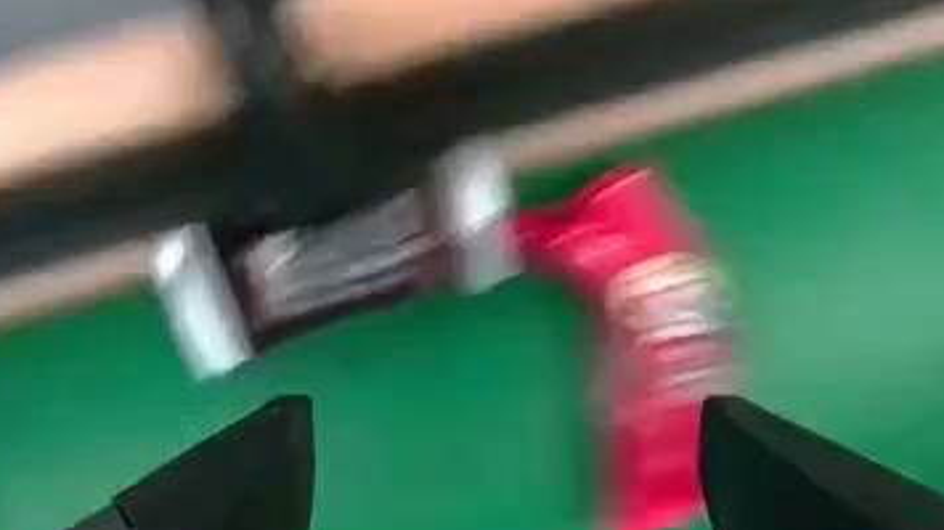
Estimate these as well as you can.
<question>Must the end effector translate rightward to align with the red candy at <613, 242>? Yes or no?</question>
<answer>Yes.</answer>
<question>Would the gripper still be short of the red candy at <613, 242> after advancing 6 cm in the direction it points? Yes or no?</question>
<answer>Yes.</answer>
